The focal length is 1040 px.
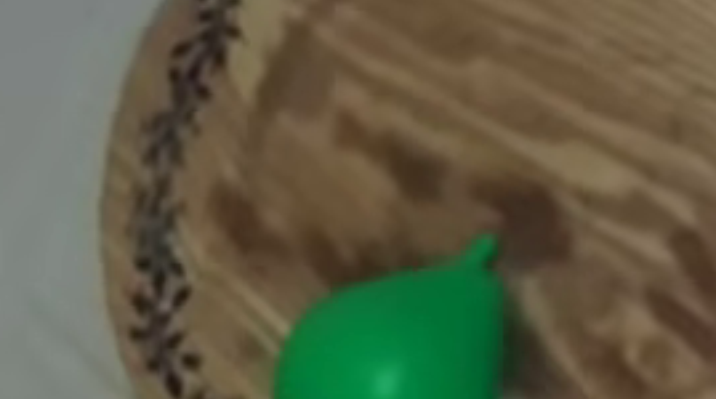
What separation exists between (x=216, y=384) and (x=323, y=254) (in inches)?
2.47

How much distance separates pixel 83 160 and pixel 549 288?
19.5 cm

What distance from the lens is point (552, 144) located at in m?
0.368

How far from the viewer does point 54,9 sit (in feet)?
1.416

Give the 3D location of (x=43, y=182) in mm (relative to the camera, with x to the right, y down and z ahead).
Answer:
(-131, -8, 419)

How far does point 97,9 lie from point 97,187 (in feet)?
0.260

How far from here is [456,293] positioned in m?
0.329

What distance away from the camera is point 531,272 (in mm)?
362

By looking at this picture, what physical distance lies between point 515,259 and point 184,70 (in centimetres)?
14.5

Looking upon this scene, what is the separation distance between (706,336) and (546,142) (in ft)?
0.295

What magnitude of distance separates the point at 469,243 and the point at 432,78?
6.3cm

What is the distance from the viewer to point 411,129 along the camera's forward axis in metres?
0.379

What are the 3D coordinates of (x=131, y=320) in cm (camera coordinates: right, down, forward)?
(-8.6, 4.6, 38.7)

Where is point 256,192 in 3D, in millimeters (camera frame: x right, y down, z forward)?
(-38, -3, 387)

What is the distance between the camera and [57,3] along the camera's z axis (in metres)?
0.431

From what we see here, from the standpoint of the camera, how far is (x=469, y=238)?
0.367 meters

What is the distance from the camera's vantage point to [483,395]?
32.5 centimetres

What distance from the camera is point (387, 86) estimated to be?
0.383m
